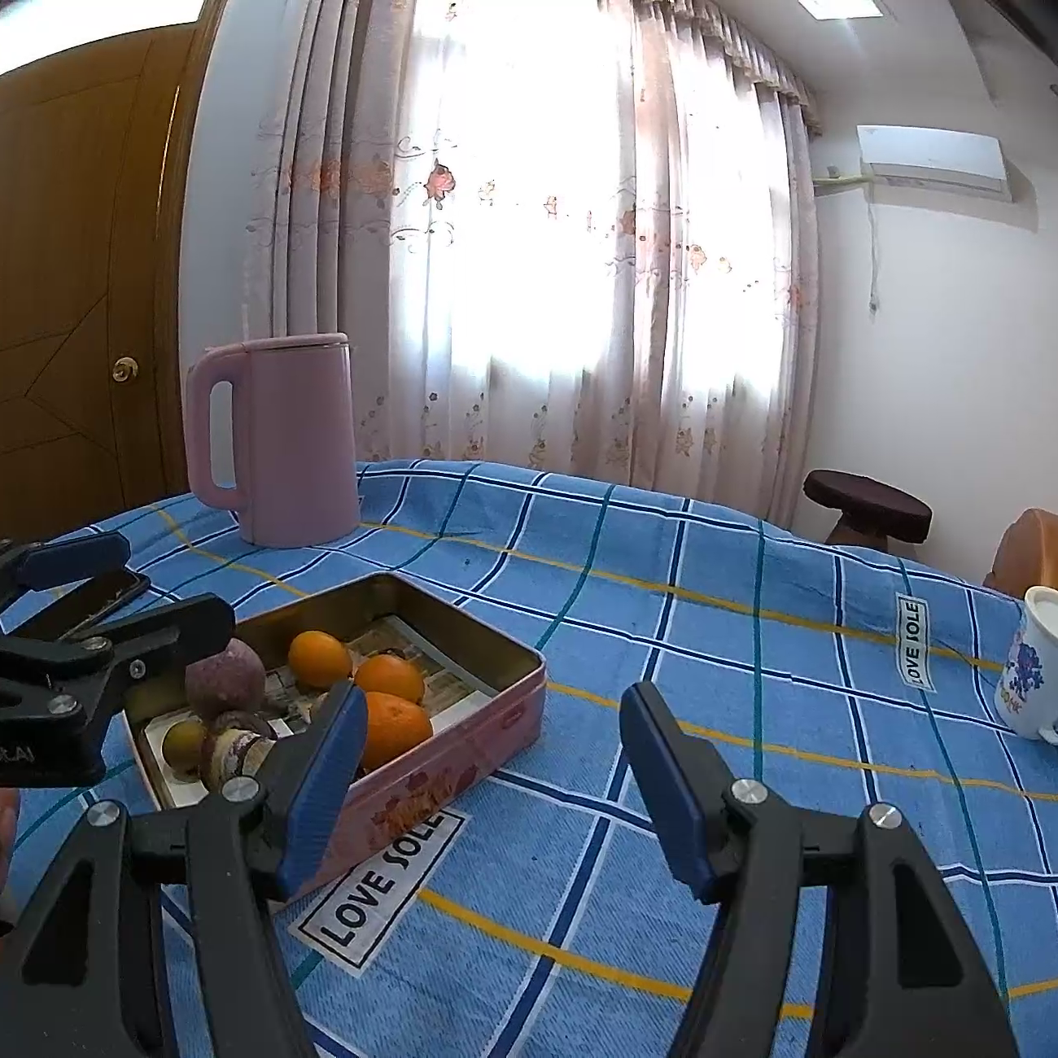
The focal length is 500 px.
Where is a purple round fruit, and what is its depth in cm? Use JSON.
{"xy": [225, 681], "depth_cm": 22.7}
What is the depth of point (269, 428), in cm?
44.1
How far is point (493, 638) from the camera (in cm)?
27.7
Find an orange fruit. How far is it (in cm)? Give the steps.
Position in the image: (387, 674)
Opposite edges: (358, 668), (423, 683)
Size in pixels = sqrt((423 - 358)^2 + (683 - 668)^2) = 67 px
Actual size: about 3.7 cm
Depth = focal length * actual size / size in pixels = 500 * 3.7 / 67 = 27.6 cm
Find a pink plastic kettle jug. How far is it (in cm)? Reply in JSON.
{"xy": [292, 409], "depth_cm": 44.1}
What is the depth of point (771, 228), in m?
1.511
